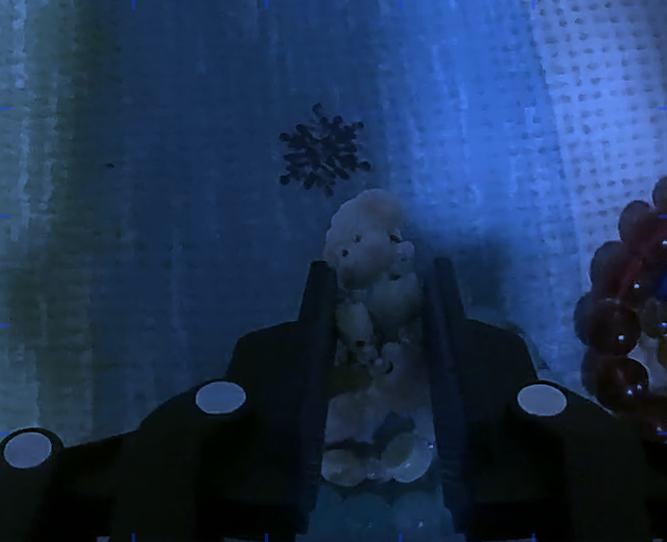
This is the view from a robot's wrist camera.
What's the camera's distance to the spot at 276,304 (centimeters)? 15 cm.
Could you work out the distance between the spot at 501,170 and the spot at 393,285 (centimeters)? 4 cm.
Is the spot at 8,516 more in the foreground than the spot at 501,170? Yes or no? Yes.
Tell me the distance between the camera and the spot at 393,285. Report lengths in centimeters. 13 cm.
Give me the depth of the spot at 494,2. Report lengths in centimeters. 15 cm.
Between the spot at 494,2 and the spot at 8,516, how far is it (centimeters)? 16 cm.
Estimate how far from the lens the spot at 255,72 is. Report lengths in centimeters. 15 cm.
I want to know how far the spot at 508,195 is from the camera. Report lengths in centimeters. 15 cm.
